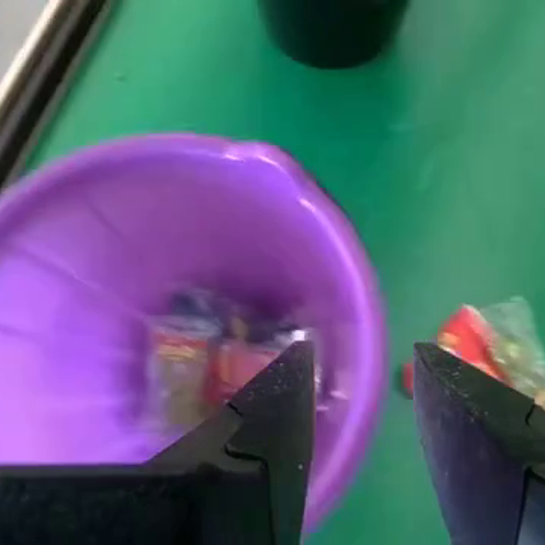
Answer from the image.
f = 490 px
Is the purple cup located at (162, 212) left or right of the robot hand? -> Left
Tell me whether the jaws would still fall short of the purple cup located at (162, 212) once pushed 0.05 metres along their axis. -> Yes
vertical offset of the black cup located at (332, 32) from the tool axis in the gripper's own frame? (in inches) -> Up by 4 inches
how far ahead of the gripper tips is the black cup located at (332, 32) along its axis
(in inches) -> 10 inches
